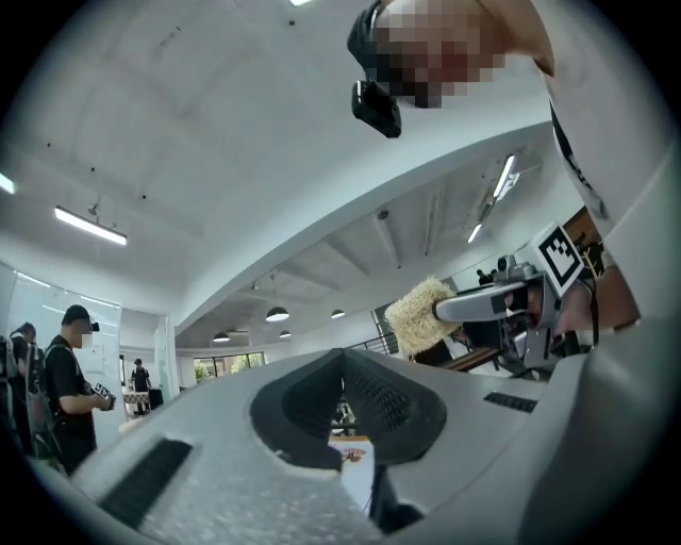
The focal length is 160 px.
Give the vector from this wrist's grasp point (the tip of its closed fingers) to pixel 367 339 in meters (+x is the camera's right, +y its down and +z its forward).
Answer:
(1.061, 2.700, 6.029)

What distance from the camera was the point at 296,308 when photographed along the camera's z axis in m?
7.196

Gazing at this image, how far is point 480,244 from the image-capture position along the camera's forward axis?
5.218m

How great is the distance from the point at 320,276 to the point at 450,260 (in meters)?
5.036

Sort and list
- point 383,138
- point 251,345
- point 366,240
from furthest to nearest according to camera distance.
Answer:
point 251,345 → point 366,240 → point 383,138

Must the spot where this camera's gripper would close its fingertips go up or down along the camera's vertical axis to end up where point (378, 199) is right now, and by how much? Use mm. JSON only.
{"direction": "up", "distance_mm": 599}

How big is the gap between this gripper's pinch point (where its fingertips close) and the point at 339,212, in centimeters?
117.9

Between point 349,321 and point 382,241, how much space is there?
12.048ft

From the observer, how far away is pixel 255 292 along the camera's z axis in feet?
15.438

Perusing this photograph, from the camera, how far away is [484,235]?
17.038 ft

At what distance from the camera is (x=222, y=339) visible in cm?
406.2

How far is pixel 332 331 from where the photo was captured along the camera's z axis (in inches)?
262.71

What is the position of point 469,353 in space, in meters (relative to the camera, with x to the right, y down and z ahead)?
(0.674, 0.437, 0.654)

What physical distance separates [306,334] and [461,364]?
7198 millimetres

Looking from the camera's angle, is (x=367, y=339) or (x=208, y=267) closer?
(x=208, y=267)

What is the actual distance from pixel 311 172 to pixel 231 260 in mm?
1302

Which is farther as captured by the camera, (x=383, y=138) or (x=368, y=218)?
(x=368, y=218)

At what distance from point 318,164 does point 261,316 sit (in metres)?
6.070

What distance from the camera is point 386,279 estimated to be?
639.5 centimetres

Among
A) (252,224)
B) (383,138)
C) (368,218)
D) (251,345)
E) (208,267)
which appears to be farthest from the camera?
(251,345)

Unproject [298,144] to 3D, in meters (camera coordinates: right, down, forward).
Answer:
(-0.527, -1.571, 1.661)

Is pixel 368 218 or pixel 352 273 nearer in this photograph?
pixel 368 218

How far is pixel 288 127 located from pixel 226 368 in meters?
7.238

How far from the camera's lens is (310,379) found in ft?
0.247

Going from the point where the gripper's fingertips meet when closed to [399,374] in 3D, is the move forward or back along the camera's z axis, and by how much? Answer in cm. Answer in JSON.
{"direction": "back", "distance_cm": 4.1}

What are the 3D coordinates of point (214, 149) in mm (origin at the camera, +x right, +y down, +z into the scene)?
(-1723, -1653, 1536)

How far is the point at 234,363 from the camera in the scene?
16.422ft
